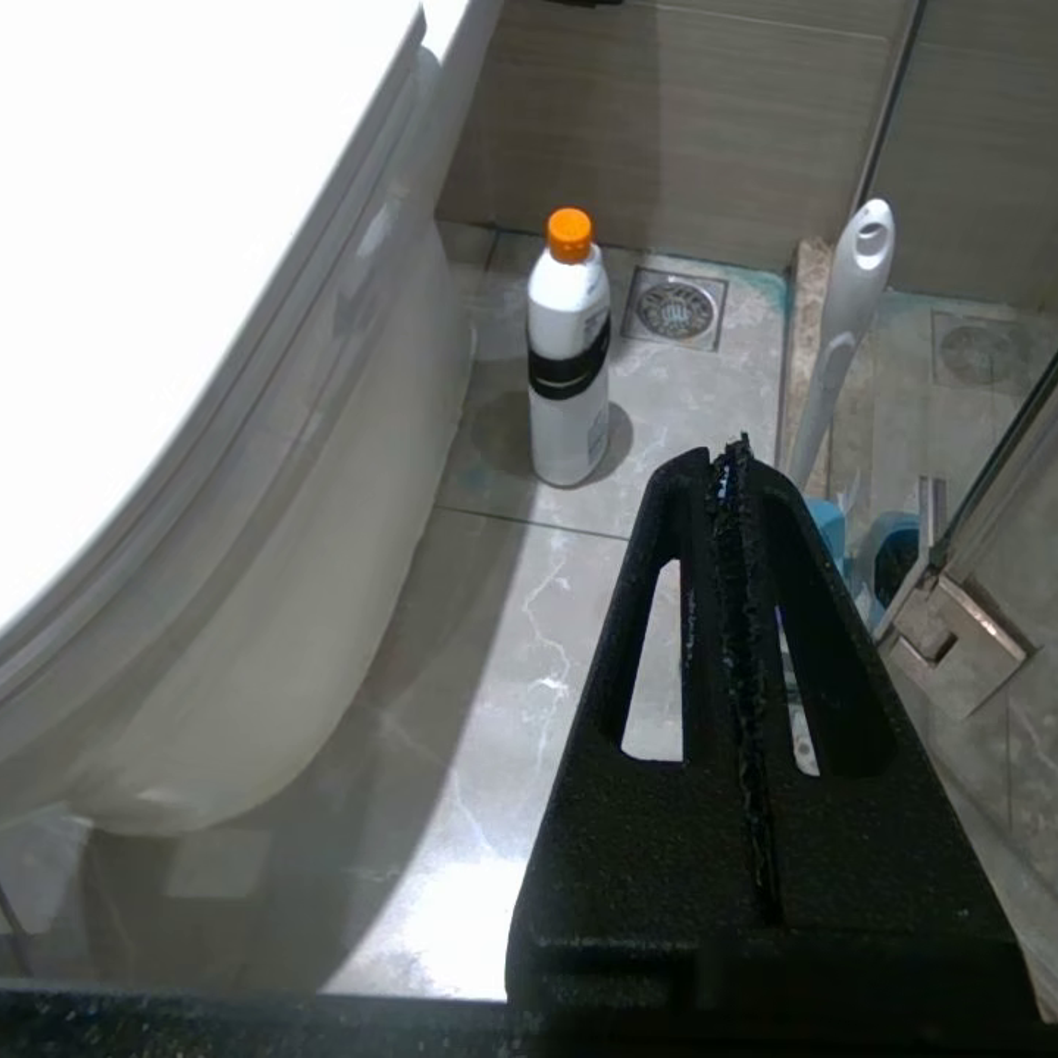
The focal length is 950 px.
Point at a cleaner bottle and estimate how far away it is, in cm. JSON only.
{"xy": [567, 353], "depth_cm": 70.3}
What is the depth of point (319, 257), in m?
0.428
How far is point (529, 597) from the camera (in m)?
0.789
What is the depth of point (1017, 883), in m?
0.666
